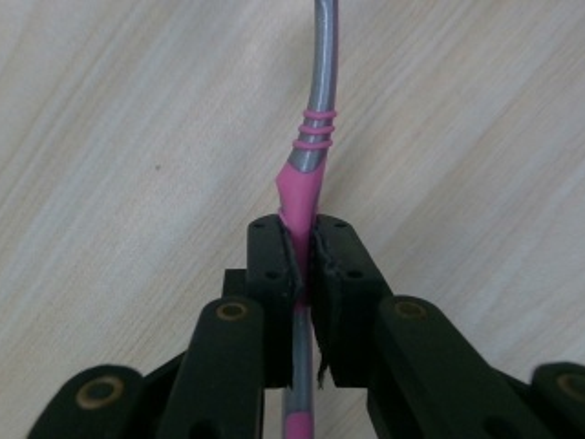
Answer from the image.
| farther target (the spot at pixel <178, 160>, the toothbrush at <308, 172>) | The spot at pixel <178, 160> |
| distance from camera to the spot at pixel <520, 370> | 14 centimetres |
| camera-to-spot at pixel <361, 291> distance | 8 centimetres |
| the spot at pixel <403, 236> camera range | 13 centimetres |
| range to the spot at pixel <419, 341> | 6 centimetres |
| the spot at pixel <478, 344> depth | 14 centimetres |
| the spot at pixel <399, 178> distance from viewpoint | 13 centimetres |
